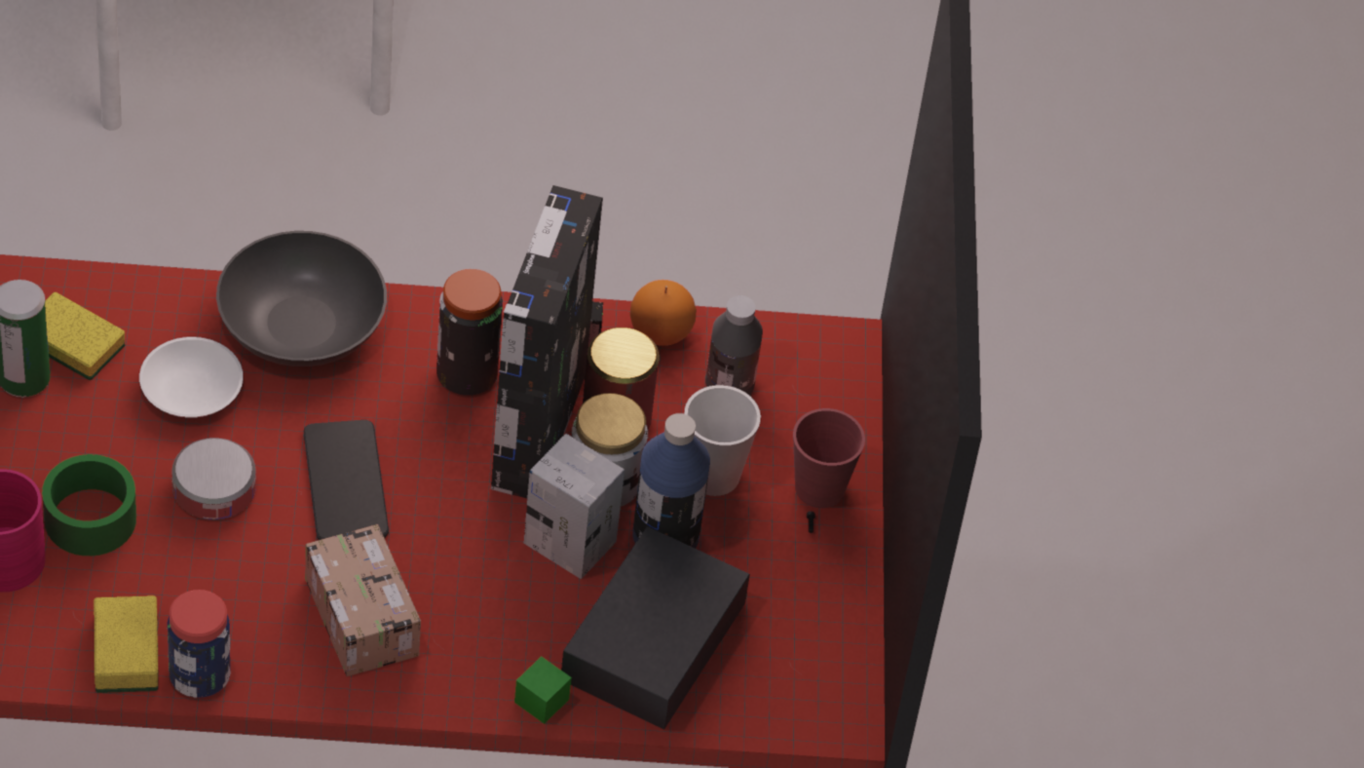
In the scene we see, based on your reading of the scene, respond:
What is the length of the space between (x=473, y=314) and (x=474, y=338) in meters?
0.036

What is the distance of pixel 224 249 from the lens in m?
5.378

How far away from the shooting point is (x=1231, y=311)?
17.908 ft

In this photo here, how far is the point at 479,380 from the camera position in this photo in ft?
13.378

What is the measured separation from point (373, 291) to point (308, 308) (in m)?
0.074

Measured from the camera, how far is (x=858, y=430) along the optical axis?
13.140ft

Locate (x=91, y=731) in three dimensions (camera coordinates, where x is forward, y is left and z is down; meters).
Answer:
(4.864, 0.738, 0.434)

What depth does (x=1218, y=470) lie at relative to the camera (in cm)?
527.7

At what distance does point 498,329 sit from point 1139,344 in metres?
1.598

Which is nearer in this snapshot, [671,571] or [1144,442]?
[671,571]

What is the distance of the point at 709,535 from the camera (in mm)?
4010

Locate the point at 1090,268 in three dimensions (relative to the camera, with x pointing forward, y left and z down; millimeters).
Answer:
(5487, -575, -163)

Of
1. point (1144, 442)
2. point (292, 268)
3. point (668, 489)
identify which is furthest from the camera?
point (1144, 442)

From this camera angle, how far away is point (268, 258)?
4159 millimetres

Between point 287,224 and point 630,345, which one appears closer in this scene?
point 630,345

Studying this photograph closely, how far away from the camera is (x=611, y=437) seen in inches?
155.36

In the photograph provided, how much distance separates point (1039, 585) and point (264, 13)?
144.7 centimetres
